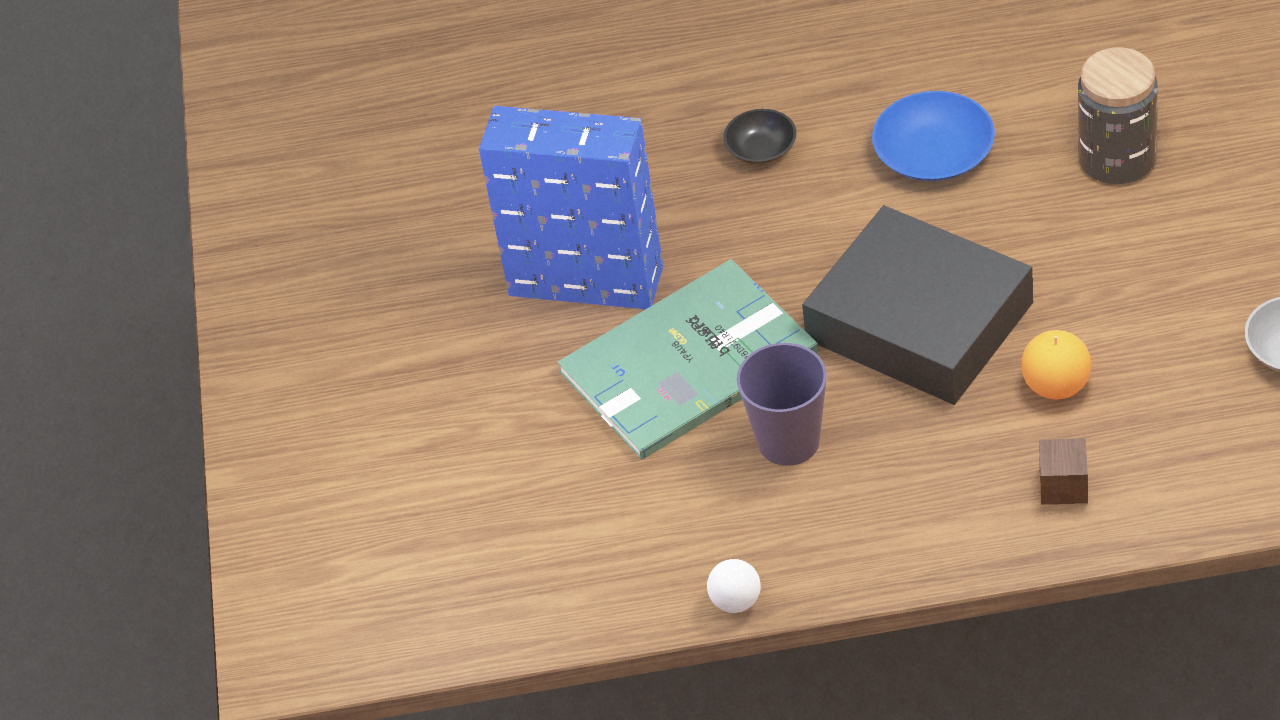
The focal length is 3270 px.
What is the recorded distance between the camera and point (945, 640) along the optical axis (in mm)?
3835

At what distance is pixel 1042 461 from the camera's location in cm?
309.5

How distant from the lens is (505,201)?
3250 millimetres

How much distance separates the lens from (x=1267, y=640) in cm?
378.7

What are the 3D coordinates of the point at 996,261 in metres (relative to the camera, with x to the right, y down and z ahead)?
(0.355, -0.098, 3.250)

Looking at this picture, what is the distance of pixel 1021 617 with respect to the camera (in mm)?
3845

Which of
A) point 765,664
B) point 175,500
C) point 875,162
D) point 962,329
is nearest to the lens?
point 962,329

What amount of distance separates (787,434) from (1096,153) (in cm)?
48.1

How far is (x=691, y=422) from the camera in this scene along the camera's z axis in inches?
126.59

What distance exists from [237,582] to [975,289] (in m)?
0.778

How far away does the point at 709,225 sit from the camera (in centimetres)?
339.9

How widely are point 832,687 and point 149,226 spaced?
121.2 centimetres

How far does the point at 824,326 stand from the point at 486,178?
366 millimetres

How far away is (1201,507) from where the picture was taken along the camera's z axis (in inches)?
121.87

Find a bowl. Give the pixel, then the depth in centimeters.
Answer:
(933, 135), 344.3 centimeters

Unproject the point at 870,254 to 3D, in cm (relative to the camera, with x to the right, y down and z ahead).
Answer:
(23.1, -10.6, 327.3)

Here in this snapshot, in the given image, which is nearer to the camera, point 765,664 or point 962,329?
point 962,329

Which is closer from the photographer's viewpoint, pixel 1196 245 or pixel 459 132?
pixel 1196 245

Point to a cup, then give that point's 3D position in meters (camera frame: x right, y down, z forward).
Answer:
(784, 400), at (0.142, 0.040, 3.200)
